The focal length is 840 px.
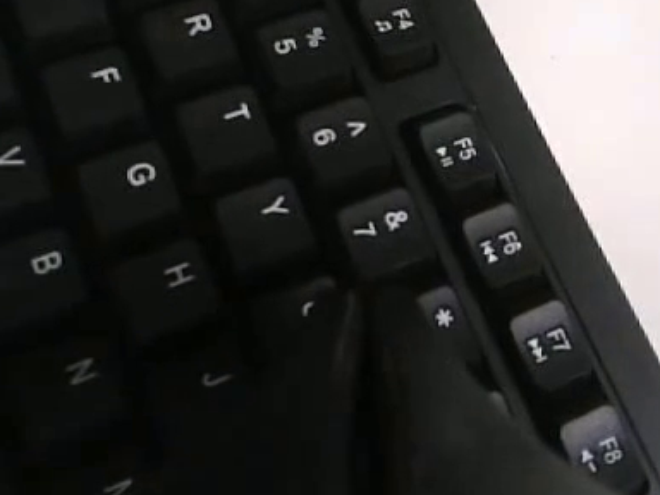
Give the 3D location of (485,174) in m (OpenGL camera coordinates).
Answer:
(0.029, 0.013, -0.154)

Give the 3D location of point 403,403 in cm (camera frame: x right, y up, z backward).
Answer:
(0.7, -1.5, -8.6)

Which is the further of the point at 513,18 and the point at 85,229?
the point at 513,18

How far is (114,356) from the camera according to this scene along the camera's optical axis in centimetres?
13.9

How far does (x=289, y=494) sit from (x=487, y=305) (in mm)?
88

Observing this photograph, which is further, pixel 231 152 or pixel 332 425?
pixel 231 152

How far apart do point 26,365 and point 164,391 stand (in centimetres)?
2.1

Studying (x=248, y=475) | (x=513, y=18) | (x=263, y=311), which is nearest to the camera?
(x=248, y=475)

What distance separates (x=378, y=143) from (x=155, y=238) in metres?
0.043

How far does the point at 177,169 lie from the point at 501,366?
0.066 m

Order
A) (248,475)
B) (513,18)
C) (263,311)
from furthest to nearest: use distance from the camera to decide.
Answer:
1. (513,18)
2. (263,311)
3. (248,475)

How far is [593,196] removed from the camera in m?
0.179

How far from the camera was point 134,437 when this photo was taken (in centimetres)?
13.7

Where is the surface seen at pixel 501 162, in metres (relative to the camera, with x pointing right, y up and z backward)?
(0.032, 0.016, -0.157)

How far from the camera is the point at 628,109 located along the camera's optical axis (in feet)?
0.606

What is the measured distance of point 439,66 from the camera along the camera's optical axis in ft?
0.528

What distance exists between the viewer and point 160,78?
0.150m

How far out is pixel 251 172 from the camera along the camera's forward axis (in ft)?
0.491

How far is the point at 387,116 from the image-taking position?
0.157 meters

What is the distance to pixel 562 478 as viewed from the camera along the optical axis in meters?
0.071

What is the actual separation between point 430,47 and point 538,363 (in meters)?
0.062

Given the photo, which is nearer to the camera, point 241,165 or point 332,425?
point 332,425
